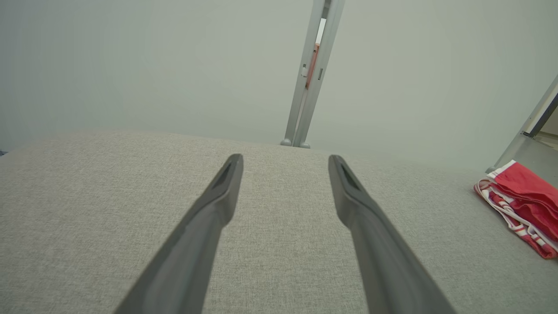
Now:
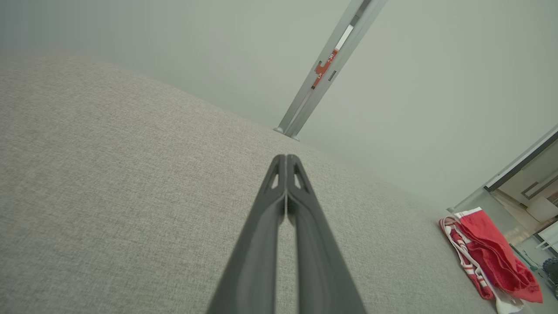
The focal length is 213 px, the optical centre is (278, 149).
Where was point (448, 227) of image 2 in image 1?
[485, 191]
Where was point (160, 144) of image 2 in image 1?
[162, 191]
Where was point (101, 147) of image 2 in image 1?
[109, 210]
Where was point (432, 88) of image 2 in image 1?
[425, 53]
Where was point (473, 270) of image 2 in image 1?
[525, 230]
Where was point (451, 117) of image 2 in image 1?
[457, 75]
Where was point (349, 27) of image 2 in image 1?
[322, 20]
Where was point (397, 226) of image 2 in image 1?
[425, 206]
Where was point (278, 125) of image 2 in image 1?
[284, 137]
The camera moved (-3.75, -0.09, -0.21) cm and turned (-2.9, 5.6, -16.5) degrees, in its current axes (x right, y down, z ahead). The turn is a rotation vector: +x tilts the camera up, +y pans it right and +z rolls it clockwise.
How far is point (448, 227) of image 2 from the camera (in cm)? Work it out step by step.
Match in image 1: (485, 191)
Lens distortion: too large to triangulate
Depth by eye: about 44.2 cm
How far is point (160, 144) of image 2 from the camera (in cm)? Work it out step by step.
Match in image 1: (162, 191)
Lens distortion: small
Without the rotation = (162, 191) rotated by (2.9, -5.6, 16.5) degrees = (128, 143)
Disparity in x = 128 - 160 = -32 px
Pixels from centre = 128 - 278 = -150 px
Depth = (focal length * move right - pixels from centre * move ahead) / disparity = (213 * (-3.75) - (-150) * (-0.21)) / (-32) = (-798.75 - 31.5) / (-32) = -830.25 / (-32) = 25.9 cm
